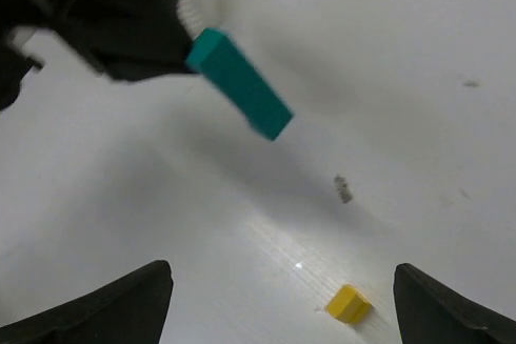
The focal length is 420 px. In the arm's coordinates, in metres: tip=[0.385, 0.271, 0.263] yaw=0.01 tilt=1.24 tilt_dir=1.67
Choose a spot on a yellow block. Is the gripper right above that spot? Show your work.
Yellow block: at (349, 305)
Going straight down, the gripper lands at: (358, 331)
Offset right in the image ≈ -0.003 m
Offset up in the image ≈ 0.019 m
Image right, in the arm's axes = (cos(yaw), sin(yaw)) = (cos(0.01), sin(0.01)) = (1.000, 0.010)
Image up, in the arm's axes = (-sin(yaw), cos(yaw)) = (-0.010, 1.000)
Move = offset right · image right + offset up · image up = -0.003 · (1.000, 0.010) + 0.019 · (-0.010, 1.000) = (-0.003, 0.019) m
Target = tip + move = (0.385, 0.271) + (-0.003, 0.019) = (0.382, 0.290) m
Length of the move = √((-0.003)² + 0.019²) = 0.019 m
Lined up (within 0.02 m)? 0.019 < 0.02, so yes
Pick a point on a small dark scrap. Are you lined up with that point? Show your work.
Small dark scrap: at (340, 181)
Going straight down, the gripper lands at: (358, 331)
Offset right in the image ≈ -0.011 m
Offset up in the image ≈ 0.147 m
Image right, in the arm's axes = (cos(yaw), sin(yaw)) = (cos(0.01), sin(0.01)) = (1.000, 0.010)
Image up, in the arm's axes = (-sin(yaw), cos(yaw)) = (-0.010, 1.000)
Move = offset right · image right + offset up · image up = -0.011 · (1.000, 0.010) + 0.147 · (-0.010, 1.000) = (-0.012, 0.147) m
Target = tip + move = (0.385, 0.271) + (-0.012, 0.147) = (0.373, 0.418) m
Length of the move = √((-0.012)² + 0.147²) = 0.147 m
Lined up (within 0.02 m)? 0.147 ≥ 0.02, so no
